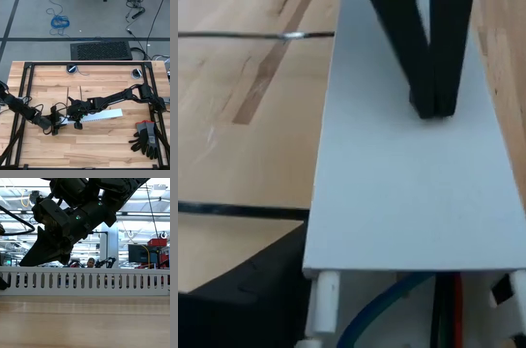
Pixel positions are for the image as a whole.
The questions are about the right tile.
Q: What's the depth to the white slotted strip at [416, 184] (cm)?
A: 8.7 centimeters, roughly.
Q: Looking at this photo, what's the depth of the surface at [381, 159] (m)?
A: The camera is 0.093 meters from the surface at [381, 159].
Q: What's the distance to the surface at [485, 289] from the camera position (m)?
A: Looks like 0.093 meters.
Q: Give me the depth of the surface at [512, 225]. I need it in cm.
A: About 7.7 centimeters.
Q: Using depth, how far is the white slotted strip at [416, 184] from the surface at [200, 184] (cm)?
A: Just about 10.0 centimeters.
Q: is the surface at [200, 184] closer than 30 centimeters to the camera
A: Yes
